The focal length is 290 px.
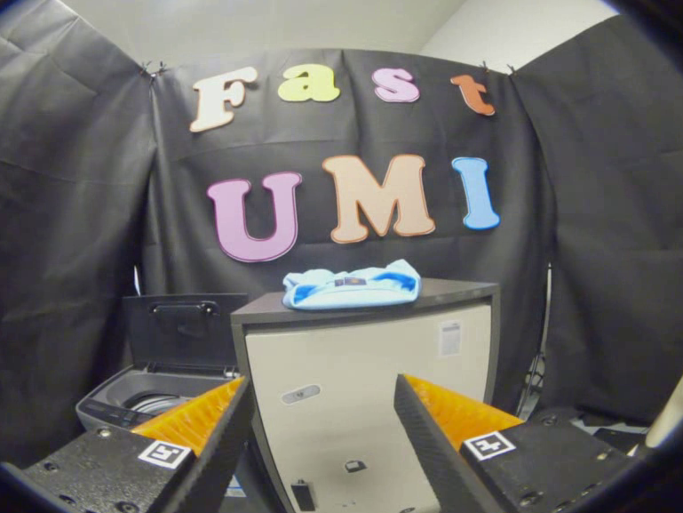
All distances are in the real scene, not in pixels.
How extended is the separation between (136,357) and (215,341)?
248 mm

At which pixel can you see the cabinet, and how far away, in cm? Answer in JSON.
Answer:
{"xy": [364, 409], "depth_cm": 35.5}

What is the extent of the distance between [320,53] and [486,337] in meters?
1.270

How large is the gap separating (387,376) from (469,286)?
0.630 ft

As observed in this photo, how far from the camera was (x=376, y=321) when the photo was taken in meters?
0.363

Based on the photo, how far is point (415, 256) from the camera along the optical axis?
88.6 cm

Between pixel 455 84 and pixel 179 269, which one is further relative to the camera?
pixel 455 84

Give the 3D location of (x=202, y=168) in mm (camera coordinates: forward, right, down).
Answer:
(859, -461, -342)

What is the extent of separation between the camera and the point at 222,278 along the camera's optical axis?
2.866ft

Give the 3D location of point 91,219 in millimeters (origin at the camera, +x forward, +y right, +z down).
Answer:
(558, -662, -119)

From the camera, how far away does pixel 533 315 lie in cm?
95.2

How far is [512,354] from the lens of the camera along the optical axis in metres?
0.937

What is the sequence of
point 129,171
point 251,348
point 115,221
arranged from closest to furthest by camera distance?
point 251,348, point 115,221, point 129,171

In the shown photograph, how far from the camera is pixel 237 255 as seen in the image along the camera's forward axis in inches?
34.33

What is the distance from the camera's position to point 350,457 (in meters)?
0.354

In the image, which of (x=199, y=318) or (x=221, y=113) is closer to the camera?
(x=199, y=318)

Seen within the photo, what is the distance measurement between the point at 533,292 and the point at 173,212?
1.346 meters

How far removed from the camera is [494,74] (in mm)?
971
